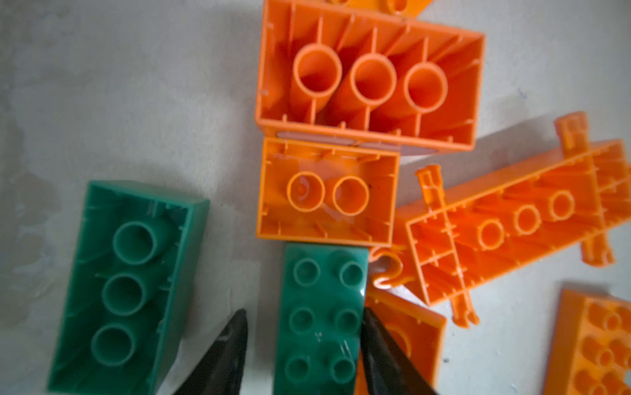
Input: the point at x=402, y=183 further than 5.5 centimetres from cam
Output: yes
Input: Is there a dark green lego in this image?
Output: yes
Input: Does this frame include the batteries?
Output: no
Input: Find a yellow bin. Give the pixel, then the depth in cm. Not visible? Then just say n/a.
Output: n/a
